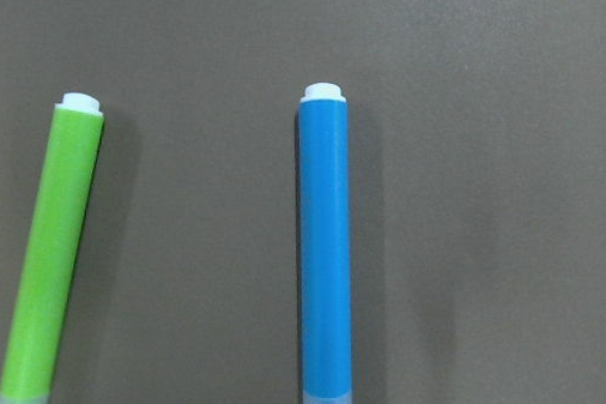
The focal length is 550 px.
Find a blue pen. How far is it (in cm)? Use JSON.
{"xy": [325, 241], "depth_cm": 17.4}
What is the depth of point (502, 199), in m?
0.185
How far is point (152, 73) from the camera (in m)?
0.194
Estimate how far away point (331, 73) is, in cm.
19.1
